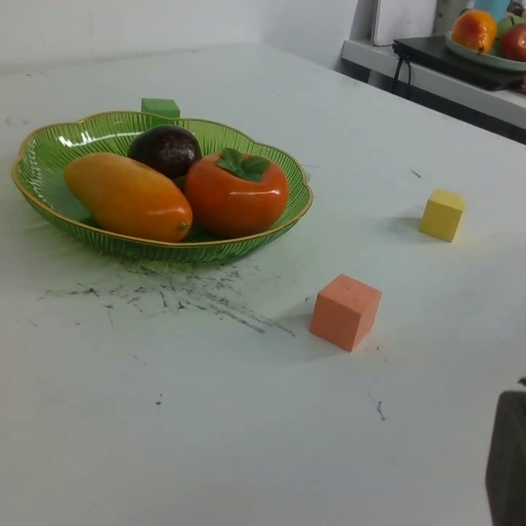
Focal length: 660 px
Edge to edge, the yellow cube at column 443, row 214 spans 3.7 cm.
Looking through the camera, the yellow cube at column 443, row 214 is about 66.4 cm away.
